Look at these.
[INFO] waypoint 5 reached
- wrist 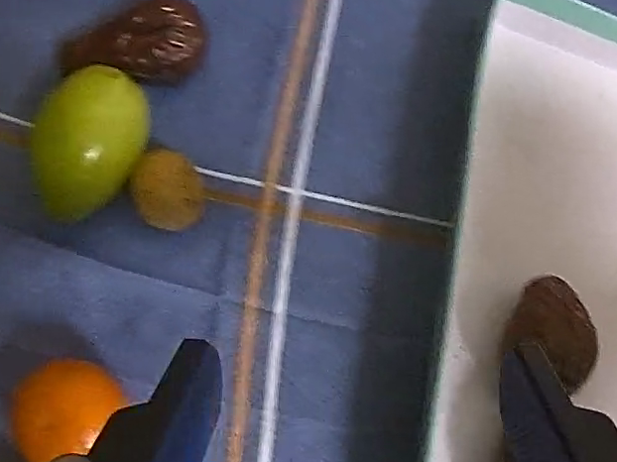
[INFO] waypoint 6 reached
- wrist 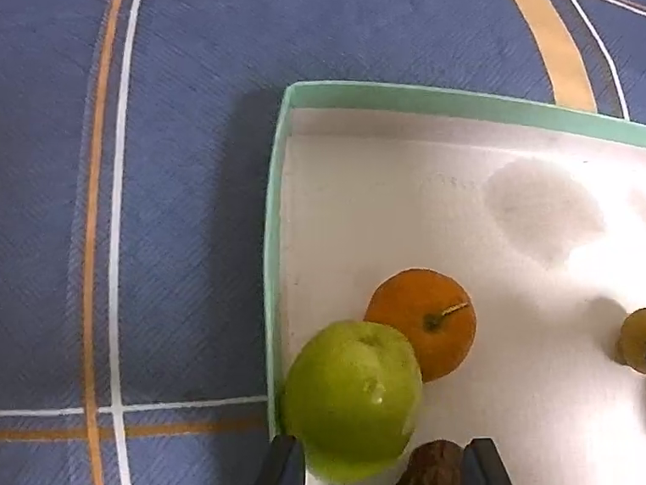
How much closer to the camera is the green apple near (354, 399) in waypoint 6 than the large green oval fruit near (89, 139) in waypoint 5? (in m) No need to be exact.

0.05 m.

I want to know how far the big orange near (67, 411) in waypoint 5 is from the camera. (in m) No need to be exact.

0.14 m.

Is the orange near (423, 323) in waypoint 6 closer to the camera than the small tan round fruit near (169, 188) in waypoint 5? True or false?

True.

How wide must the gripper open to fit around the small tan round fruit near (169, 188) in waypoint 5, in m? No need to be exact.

0.02 m.

